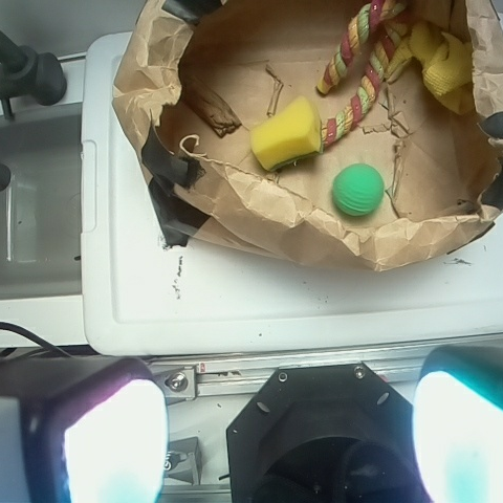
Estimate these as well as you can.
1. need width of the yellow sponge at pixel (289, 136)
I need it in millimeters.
Close to 37 mm.
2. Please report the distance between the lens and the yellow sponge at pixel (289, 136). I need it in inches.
That's 10.1 in.
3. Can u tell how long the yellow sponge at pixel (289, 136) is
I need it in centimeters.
I make the yellow sponge at pixel (289, 136) about 5.6 cm.
